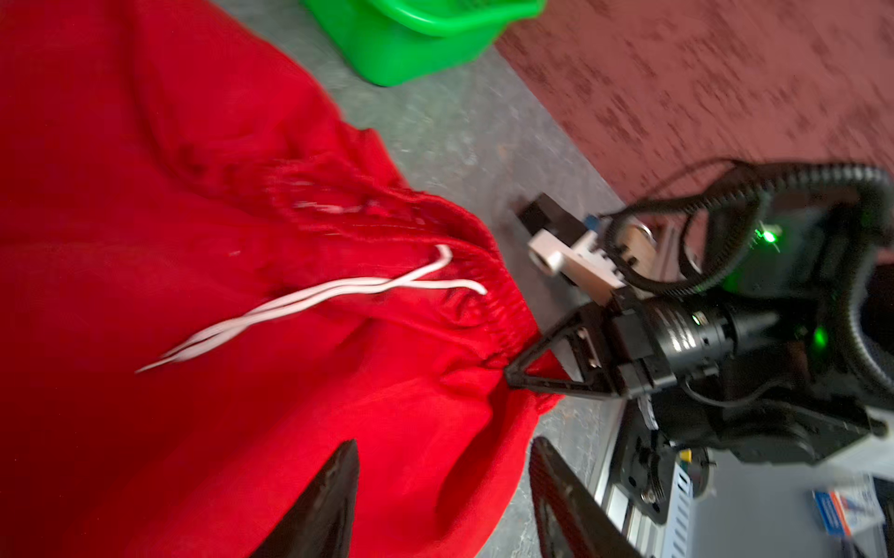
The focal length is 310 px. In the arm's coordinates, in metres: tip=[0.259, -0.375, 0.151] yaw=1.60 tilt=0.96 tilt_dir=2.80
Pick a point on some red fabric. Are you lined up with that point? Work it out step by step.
Red fabric: at (181, 152)
Spot straight below the gripper: (351, 439)
Gap right in the picture ≈ -0.121 m
Gap up in the picture ≈ 0.153 m
Picture right, in the arm's axes = (cos(yaw), sin(yaw)) = (cos(1.60), sin(1.60)) = (-0.029, 1.000)
Picture up, in the arm's axes = (-sin(yaw), cos(yaw)) = (-1.000, -0.029)
Move = gap right × picture right + gap up × picture up = -0.121 × (-0.029, 1.000) + 0.153 × (-1.000, -0.029) = (-0.149, -0.125) m
Goal = tip + move = (0.259, -0.375) + (-0.149, -0.125) = (0.110, -0.500) m
Length of the move = √((-0.149)² + (-0.125)²) = 0.194 m
Lined up (within 0.02 m)? 0.194 ≥ 0.02, so no
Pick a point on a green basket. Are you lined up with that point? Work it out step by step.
Green basket: at (398, 39)
Spot straight below the gripper: (351, 439)
Gap right in the picture ≈ -0.001 m
Gap up in the picture ≈ 0.285 m
Picture right, in the arm's axes = (cos(yaw), sin(yaw)) = (cos(1.60), sin(1.60)) = (-0.029, 1.000)
Picture up, in the arm's axes = (-sin(yaw), cos(yaw)) = (-1.000, -0.029)
Move = gap right × picture right + gap up × picture up = -0.001 × (-0.029, 1.000) + 0.285 × (-1.000, -0.029) = (-0.285, -0.009) m
Goal = tip + move = (0.259, -0.375) + (-0.285, -0.009) = (-0.026, -0.384) m
Length of the move = √((-0.285)² + (-0.009)²) = 0.285 m
Lined up (within 0.02 m)? 0.285 ≥ 0.02, so no
